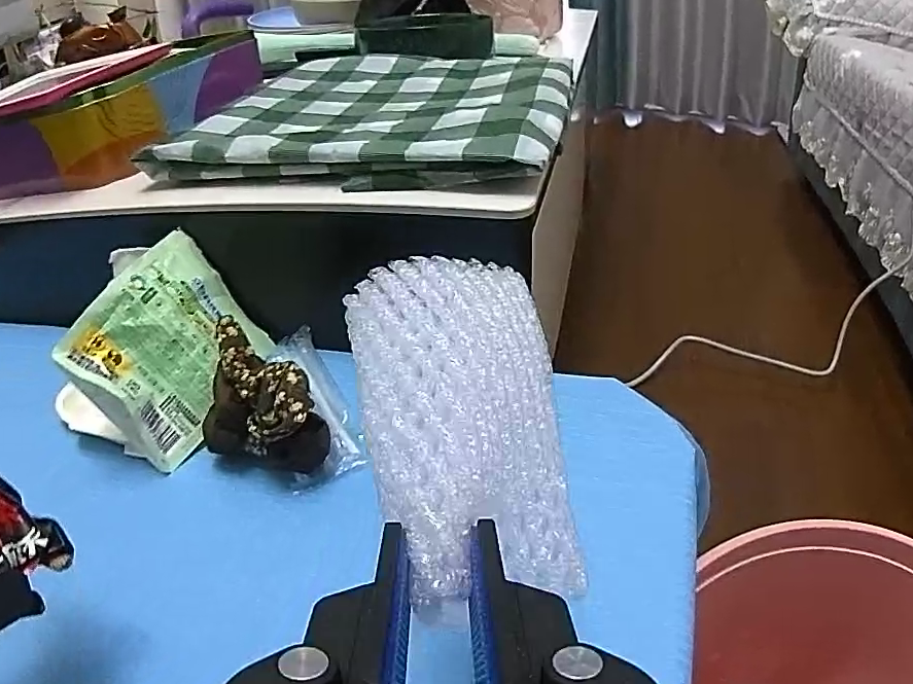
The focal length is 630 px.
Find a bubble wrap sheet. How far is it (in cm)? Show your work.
Pixel: (451, 354)
Edges: (369, 448), (554, 416)
Span in pixels = √((554 − 369)² + (448 − 416)²) = 188 px
Physical span ≈ 4.7 cm
Depth = focal length × physical span / span in pixels = 630 × 4.7 / 188 = 15.8 cm
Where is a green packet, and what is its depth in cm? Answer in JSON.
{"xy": [142, 354], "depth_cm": 31.4}
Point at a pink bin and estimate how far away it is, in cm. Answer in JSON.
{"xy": [857, 623], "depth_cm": 29.7}
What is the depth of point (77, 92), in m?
0.359
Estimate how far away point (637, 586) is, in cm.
24.4
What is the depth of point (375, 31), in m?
0.531
